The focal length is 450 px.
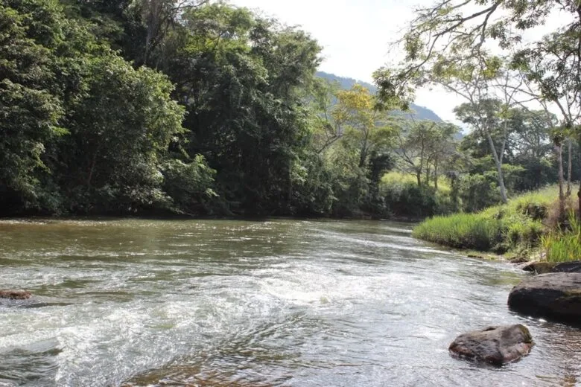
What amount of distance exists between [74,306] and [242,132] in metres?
23.1

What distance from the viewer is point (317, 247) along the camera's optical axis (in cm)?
1488

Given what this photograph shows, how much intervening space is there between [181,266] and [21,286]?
10.2ft

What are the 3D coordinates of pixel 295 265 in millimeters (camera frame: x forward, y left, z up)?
(10547, -113, -1675)

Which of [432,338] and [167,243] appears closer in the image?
[432,338]

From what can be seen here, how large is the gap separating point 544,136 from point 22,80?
174 feet

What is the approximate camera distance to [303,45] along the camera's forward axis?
100 feet

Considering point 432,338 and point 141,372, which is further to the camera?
point 432,338

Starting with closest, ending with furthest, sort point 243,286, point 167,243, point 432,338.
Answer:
point 432,338 < point 243,286 < point 167,243

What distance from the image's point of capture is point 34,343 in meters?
4.49

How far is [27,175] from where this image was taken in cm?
1614

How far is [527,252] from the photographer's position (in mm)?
14812

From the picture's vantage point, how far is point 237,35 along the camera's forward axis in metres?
29.9

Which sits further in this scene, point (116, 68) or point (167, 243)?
point (116, 68)

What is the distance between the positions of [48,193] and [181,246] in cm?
868

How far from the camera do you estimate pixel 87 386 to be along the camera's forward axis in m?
3.73

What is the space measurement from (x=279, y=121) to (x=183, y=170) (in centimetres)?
774

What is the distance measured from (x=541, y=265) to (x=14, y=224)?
1534 cm

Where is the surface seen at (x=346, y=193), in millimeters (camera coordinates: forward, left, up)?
(38625, -4800, -32)

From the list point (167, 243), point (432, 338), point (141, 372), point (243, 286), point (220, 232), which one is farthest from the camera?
point (220, 232)

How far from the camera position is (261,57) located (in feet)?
99.1

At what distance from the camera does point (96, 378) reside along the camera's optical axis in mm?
3877

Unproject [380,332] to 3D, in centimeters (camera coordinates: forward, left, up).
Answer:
(576, -114, -177)
